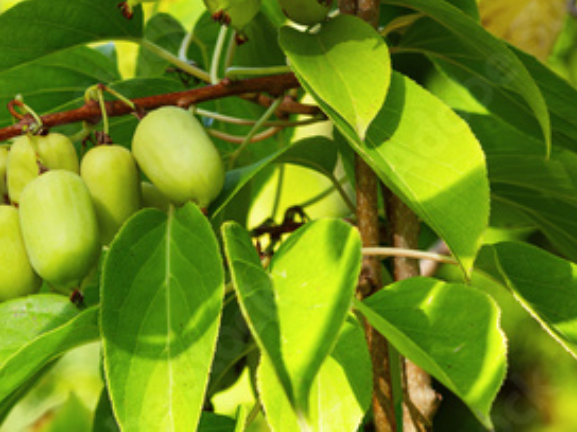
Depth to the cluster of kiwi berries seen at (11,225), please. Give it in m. 0.325 m.
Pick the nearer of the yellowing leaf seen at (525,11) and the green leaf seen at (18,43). The green leaf.
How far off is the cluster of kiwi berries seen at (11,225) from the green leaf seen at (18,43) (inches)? 1.7 in.
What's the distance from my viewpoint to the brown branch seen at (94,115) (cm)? 34.8 cm.
